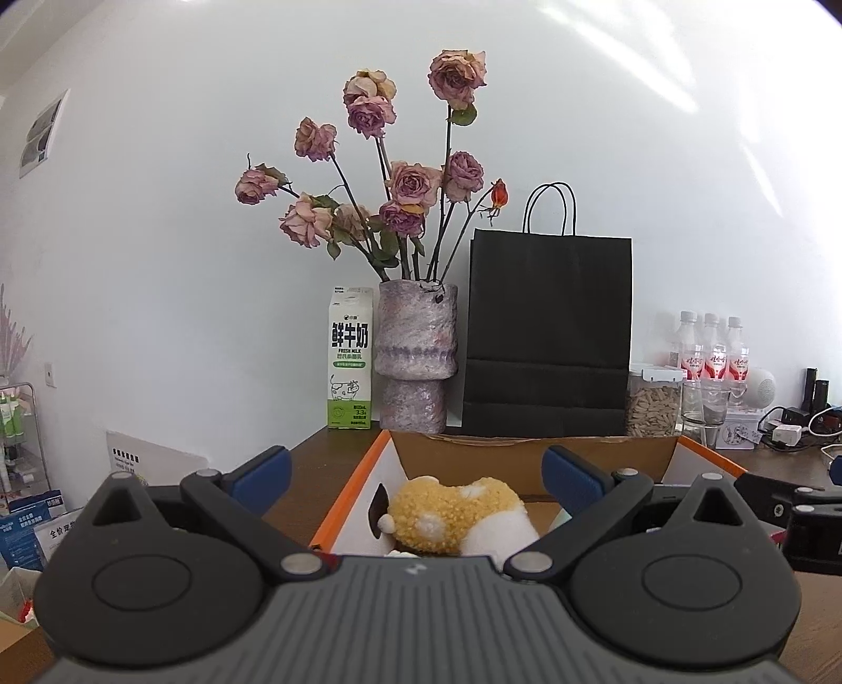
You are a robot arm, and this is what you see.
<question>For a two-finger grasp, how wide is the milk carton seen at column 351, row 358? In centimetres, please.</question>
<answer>around 7.0 centimetres</answer>
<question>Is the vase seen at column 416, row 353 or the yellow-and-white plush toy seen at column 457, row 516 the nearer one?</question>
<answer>the yellow-and-white plush toy</answer>
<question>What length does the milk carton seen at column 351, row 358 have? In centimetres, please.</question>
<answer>around 23.4 centimetres</answer>
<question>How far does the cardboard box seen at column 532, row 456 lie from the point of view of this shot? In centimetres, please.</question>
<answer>around 37.9 centimetres</answer>
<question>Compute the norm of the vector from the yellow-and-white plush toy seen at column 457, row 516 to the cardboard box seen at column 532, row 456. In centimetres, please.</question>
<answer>around 14.6 centimetres</answer>
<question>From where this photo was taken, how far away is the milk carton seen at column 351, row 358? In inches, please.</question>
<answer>around 24.6 inches</answer>
